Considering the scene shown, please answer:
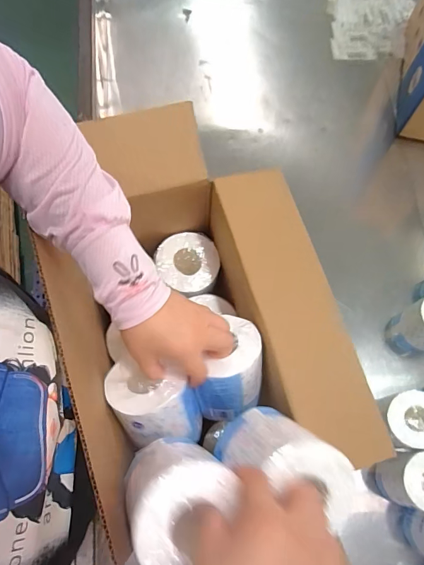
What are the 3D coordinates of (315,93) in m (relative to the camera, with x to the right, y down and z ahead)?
(0.279, -0.496, 1.127)

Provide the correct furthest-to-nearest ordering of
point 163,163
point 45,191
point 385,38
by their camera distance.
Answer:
point 385,38 → point 163,163 → point 45,191

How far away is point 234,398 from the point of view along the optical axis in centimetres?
43.7

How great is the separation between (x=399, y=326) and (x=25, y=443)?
0.78 m

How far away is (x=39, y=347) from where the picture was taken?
0.25 m

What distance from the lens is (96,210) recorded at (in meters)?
0.35

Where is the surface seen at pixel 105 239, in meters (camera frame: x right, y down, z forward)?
(-0.100, -0.035, 0.351)

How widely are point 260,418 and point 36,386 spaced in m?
0.22

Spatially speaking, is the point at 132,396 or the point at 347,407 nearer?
the point at 132,396

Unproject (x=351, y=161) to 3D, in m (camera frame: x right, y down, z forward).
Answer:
(0.372, -0.306, 1.079)

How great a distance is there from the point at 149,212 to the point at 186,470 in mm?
384

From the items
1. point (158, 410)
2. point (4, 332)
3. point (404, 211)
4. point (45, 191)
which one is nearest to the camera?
point (4, 332)

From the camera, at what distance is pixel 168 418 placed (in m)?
0.40

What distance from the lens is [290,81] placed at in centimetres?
113.8

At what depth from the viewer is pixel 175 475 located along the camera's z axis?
0.27 meters

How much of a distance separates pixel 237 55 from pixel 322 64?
0.24 m

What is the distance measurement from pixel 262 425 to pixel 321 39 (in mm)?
1200

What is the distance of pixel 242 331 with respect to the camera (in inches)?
17.96

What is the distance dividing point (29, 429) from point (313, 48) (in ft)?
4.15

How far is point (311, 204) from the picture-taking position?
1097 millimetres

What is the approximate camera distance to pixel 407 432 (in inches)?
24.15

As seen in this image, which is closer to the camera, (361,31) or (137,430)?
(137,430)

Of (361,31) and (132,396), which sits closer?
(132,396)
